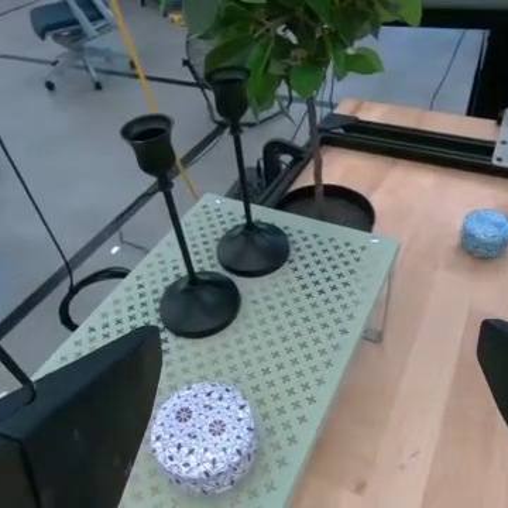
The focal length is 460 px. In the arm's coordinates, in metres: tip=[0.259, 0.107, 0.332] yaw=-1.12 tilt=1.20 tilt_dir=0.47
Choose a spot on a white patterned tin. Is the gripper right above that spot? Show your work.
White patterned tin: pixel (202, 431)
Going straight down, the gripper lands: below the picture
Gap right in the picture: about -0.063 m
Gap up in the picture: about 0.063 m
Picture right, in the arm's axes = (cos(yaw), sin(yaw)) = (cos(-1.12), sin(-1.12)) = (0.436, -0.900)
Picture up, in the arm's axes = (-sin(yaw), cos(yaw)) = (0.900, 0.436)
Move = gap right * picture right + gap up * picture up = -0.063 * (0.436, -0.900) + 0.063 * (0.900, 0.436) = (0.029, 0.084) m
New position = tip + move = (0.259, 0.107) + (0.029, 0.084) = (0.288, 0.191) m
Length of the move = sqrt(0.029^2 + 0.084^2) = 0.089 m
Lined up (within 0.02 m)? 0.089 >= 0.02, so no
